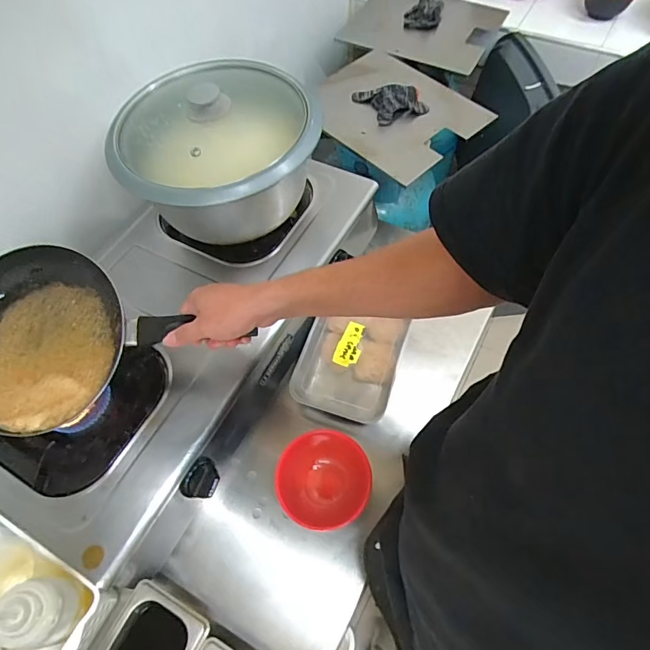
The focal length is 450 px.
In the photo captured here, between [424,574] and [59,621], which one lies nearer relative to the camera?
[424,574]

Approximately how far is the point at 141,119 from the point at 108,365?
1.115ft

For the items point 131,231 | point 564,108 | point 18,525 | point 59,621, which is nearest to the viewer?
point 564,108

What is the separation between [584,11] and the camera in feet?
3.533

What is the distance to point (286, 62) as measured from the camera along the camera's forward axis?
66.34 inches

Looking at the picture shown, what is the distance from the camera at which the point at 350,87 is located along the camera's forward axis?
930 millimetres

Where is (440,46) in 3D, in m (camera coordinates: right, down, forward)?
(0.264, -0.639, 1.023)

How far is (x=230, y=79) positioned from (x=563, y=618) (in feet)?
2.428

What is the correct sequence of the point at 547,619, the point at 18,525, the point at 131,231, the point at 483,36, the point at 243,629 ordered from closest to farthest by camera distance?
the point at 547,619
the point at 18,525
the point at 243,629
the point at 131,231
the point at 483,36

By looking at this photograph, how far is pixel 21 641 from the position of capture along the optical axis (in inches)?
17.24

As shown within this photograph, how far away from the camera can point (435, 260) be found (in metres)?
0.431

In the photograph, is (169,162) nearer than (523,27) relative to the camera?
Yes

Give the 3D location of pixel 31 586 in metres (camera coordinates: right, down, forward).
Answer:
(-0.300, 0.268, 0.456)

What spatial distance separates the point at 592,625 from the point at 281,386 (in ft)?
1.883

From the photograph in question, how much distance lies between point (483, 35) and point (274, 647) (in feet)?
4.215

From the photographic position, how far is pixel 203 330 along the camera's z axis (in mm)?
484

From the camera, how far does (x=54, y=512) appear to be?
20.72 inches

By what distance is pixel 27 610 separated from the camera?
17.18 inches

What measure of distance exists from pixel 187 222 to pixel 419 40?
0.755 metres

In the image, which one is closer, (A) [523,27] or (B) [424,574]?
(B) [424,574]

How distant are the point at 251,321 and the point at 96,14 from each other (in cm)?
151.6

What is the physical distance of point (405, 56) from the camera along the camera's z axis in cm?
100.4

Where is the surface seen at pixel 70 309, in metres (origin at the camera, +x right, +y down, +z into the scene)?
(-0.328, -0.020, 0.576)
